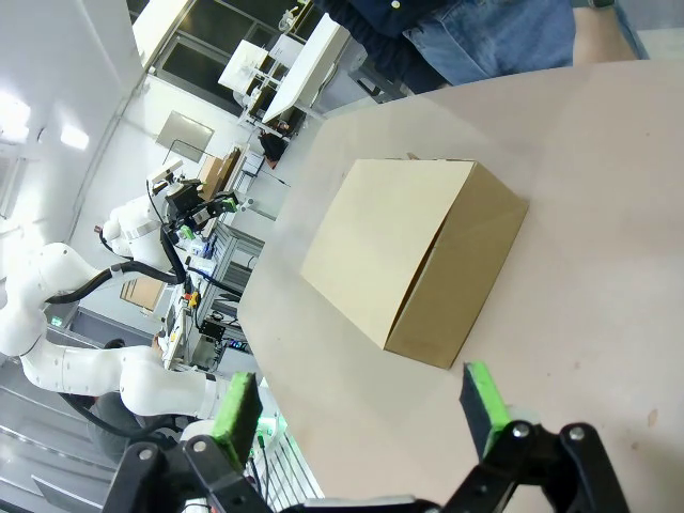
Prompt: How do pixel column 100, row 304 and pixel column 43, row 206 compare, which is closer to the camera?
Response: pixel column 43, row 206

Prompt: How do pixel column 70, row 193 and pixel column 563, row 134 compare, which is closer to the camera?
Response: pixel column 563, row 134

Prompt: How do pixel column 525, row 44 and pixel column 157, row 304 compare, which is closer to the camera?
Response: pixel column 525, row 44

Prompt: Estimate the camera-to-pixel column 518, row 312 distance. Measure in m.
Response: 0.32

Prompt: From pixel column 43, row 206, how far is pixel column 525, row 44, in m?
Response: 4.50

